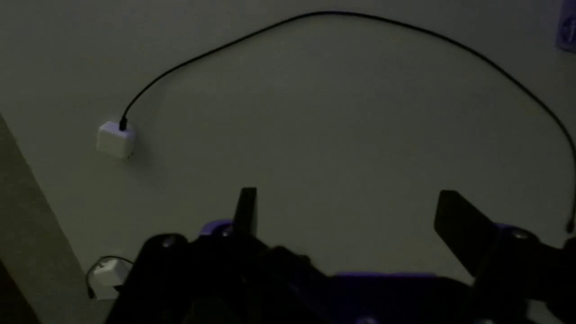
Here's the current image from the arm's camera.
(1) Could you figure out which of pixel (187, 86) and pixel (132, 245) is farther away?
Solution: Pixel (132, 245).
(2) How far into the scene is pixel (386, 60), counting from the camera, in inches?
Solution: 17 inches.
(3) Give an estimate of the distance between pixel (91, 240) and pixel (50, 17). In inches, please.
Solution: 15 inches.
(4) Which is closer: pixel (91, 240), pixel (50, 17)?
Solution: Pixel (50, 17).
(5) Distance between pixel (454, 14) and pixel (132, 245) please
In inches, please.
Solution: 25 inches.
